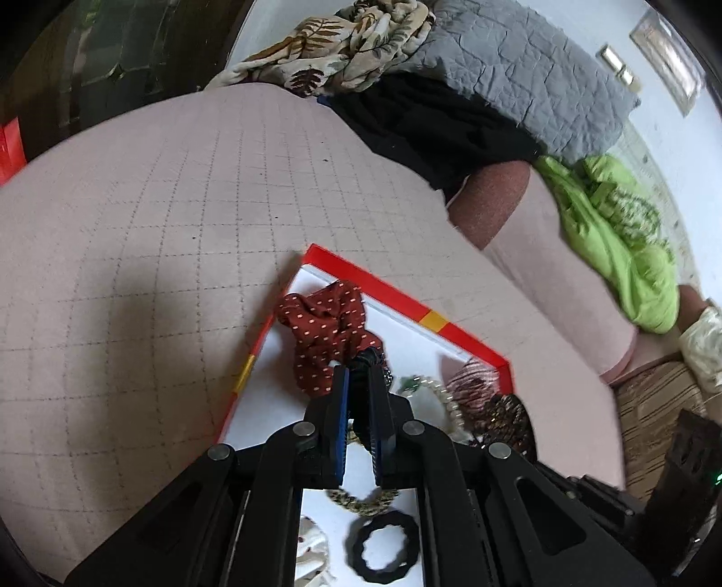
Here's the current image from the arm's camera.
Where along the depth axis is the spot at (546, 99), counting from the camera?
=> 40.0 cm
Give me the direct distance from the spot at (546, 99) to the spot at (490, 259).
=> 43.5 cm
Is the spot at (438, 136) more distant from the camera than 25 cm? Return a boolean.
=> True
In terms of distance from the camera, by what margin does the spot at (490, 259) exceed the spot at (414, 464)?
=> 48.0 cm
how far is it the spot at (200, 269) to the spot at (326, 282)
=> 10.8 cm
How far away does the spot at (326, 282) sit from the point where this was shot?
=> 24.2 cm
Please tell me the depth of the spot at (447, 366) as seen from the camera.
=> 26.6 cm
